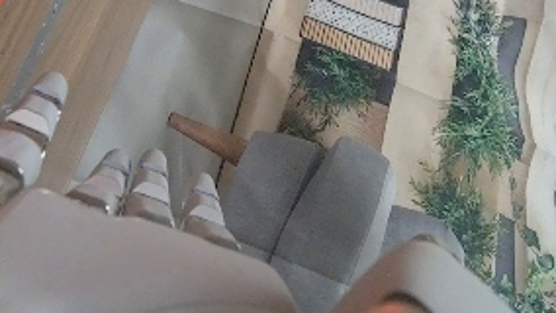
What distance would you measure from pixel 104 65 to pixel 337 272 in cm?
34.3

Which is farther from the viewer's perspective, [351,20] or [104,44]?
[351,20]

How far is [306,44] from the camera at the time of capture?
1.771 ft

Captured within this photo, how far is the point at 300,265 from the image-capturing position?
540 mm

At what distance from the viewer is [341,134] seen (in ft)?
1.744

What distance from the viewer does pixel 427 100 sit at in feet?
1.871

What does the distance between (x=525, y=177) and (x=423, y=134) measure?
151 mm

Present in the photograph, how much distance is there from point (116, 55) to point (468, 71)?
44.8cm

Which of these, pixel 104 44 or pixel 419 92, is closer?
pixel 104 44

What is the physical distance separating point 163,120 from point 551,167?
51.3cm

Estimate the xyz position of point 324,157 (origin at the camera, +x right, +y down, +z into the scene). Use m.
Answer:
(0.051, -0.001, 0.525)

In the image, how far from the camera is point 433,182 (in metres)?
0.552

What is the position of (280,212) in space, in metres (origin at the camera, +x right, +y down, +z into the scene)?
(0.000, 0.060, 0.535)

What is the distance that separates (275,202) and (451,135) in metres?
0.234

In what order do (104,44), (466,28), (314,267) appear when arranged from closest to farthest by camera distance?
(104,44) → (314,267) → (466,28)

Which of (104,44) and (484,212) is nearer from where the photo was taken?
(104,44)

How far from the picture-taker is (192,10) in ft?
1.709

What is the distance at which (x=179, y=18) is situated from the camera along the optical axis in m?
0.519

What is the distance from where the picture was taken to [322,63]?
54.1 centimetres

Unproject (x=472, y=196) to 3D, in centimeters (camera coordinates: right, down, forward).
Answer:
(23.1, 4.2, 56.2)

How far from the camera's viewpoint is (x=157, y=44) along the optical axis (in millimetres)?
514

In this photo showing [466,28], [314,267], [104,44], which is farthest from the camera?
[466,28]

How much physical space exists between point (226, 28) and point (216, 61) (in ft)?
0.131
